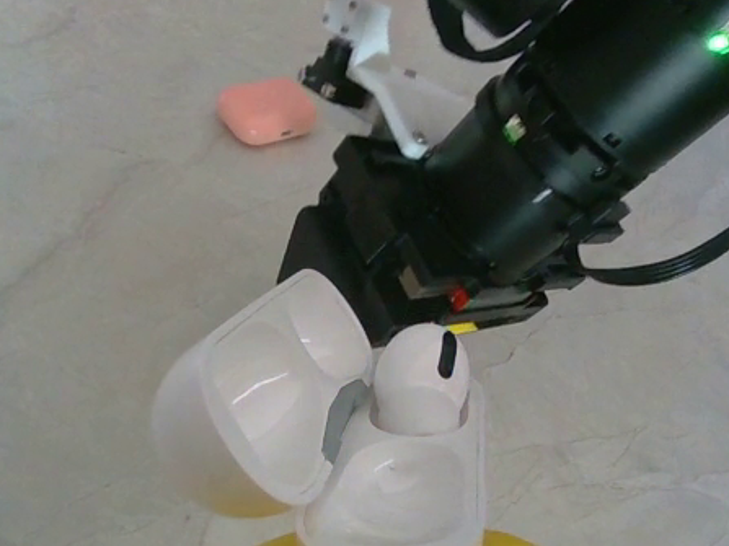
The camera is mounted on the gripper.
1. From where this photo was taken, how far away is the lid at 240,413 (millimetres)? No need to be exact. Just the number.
72
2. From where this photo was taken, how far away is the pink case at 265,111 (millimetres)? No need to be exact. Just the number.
398
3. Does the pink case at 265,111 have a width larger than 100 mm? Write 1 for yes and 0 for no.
0
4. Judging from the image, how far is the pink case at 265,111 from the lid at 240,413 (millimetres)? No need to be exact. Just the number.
363
